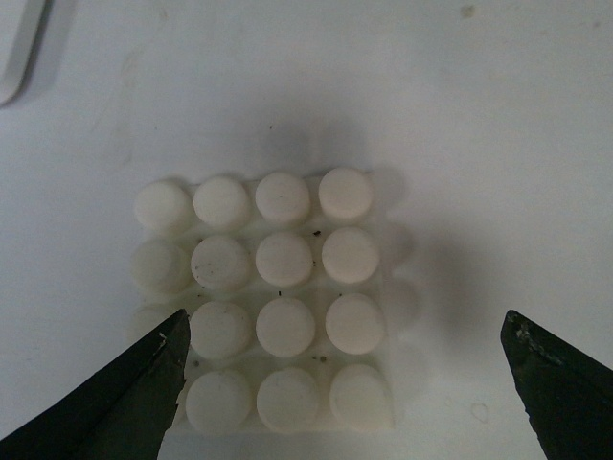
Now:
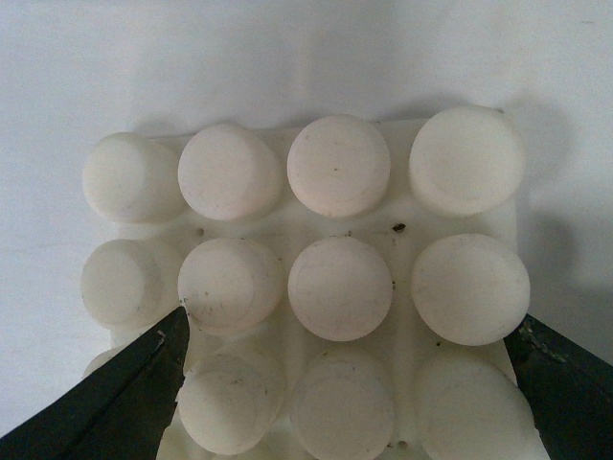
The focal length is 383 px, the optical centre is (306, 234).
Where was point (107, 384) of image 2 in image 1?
on the gripper
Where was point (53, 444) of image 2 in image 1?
on the gripper
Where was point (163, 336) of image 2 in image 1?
on the gripper
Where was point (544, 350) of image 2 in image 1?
on the gripper
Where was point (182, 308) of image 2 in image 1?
on the gripper
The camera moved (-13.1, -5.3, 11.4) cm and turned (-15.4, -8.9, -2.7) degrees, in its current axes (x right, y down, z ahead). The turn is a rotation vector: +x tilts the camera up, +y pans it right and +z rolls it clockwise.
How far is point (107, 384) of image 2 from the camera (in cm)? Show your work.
In image 1: it moves with the camera, so can't triangulate
Depth by eye ~ 7.0 cm
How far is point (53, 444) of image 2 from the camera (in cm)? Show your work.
In image 1: it moves with the camera, so can't triangulate
Depth by eye ~ 5.8 cm
